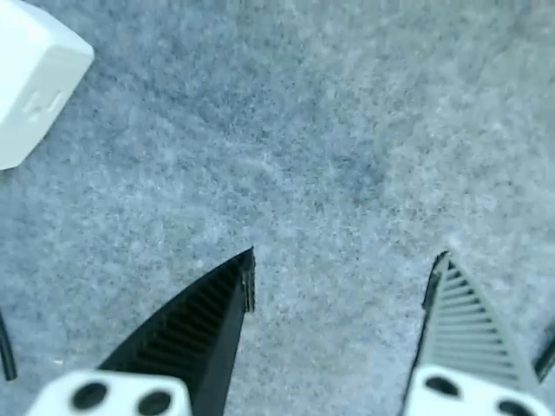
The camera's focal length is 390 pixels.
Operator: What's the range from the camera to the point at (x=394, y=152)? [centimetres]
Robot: The point at (x=394, y=152) sits about 13.6 centimetres away.
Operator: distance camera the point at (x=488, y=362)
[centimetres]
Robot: I'd estimate 8.0 centimetres.
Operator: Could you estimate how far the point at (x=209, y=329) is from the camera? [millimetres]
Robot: It's about 95 millimetres away.
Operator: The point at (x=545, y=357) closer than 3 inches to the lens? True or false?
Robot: False.
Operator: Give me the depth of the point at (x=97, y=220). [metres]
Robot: It's 0.136 metres away.
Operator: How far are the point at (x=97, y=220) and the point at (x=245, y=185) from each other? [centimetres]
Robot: About 5.3 centimetres, straight-line.
